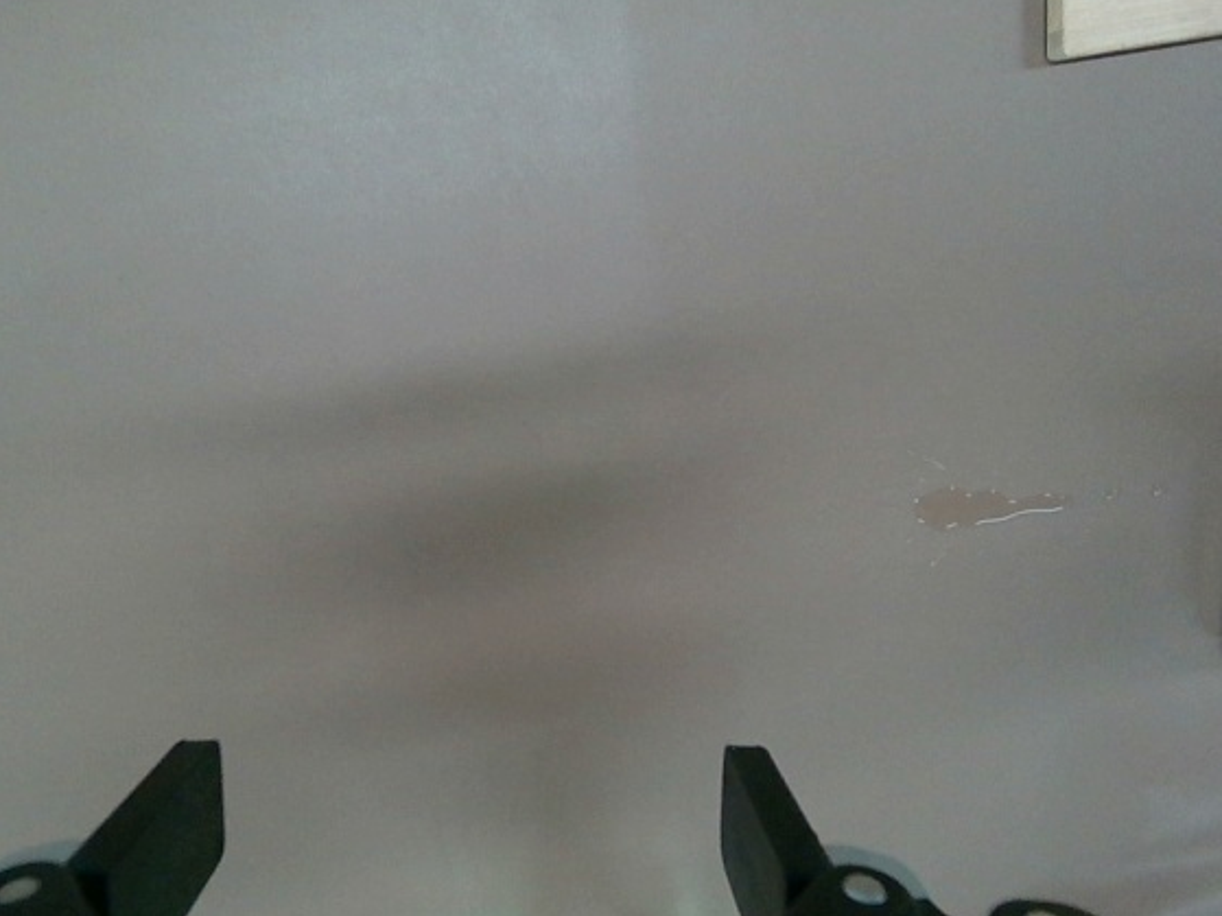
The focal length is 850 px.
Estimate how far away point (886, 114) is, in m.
0.51
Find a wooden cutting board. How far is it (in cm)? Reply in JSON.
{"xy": [1135, 1], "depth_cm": 50.0}
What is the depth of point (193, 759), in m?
0.14
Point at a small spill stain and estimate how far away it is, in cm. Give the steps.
Position in the image: (982, 508)
Endpoints: (914, 509), (1059, 509)
Apparent size = 1059 - 914 = 145 px
Real size: about 10.5 cm
Distance from the camera = focal length * real size / apparent size = 850 * 10.5 / 145 = 61.6 cm
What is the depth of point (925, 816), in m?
0.65
